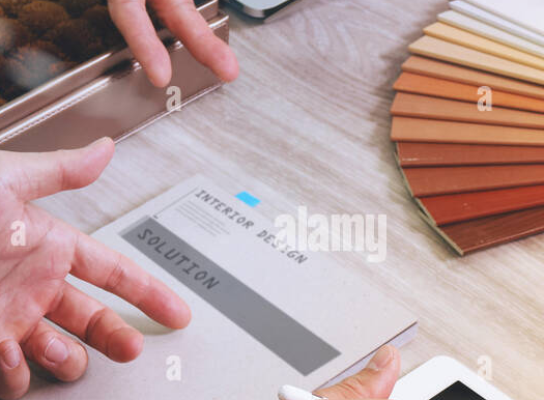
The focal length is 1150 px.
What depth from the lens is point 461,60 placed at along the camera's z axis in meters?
1.20

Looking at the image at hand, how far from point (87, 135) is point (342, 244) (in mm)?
278

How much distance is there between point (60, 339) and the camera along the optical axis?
3.02 ft

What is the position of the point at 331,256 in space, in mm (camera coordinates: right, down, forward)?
(54, 52, 1047)

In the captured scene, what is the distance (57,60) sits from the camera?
1164 millimetres

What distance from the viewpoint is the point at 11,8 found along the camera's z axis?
121 centimetres

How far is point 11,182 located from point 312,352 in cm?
28

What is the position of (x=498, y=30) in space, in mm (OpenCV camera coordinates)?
(239, -177, 1209)

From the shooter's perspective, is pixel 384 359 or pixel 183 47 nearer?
pixel 384 359

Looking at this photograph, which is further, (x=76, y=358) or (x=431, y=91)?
(x=431, y=91)

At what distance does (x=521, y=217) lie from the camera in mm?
1089

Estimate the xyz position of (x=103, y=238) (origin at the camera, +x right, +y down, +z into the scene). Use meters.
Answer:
(-0.15, 0.04, 1.05)

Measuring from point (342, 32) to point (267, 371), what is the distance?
49 cm

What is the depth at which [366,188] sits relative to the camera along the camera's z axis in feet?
3.67

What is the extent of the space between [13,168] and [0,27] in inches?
10.9

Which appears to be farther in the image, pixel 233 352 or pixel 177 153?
pixel 177 153

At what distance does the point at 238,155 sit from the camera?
1.15m

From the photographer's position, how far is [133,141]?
1.17 metres

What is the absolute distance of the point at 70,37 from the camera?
46.6 inches

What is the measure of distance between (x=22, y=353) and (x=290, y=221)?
29 centimetres
